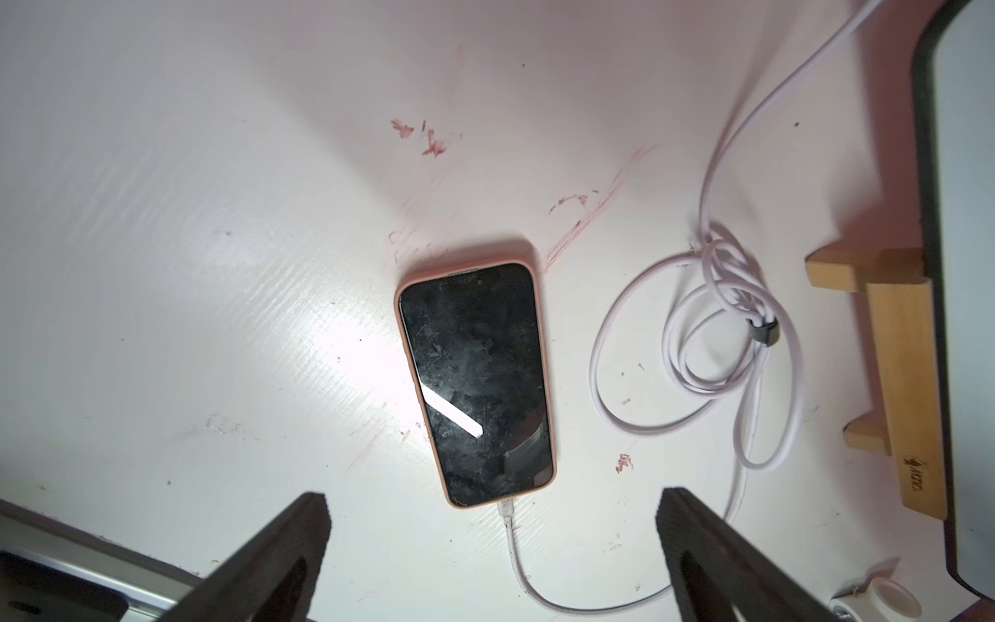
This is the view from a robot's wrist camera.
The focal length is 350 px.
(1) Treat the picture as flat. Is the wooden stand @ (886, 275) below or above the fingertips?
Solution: above
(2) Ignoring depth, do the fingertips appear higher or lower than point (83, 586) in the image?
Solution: higher
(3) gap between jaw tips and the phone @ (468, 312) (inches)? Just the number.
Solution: 4.0
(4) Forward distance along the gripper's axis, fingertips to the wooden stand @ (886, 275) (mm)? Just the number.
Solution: 98
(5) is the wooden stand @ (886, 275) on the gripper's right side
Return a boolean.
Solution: true
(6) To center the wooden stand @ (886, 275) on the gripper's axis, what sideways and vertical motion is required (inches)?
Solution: 7.6 to the right and 1.0 up
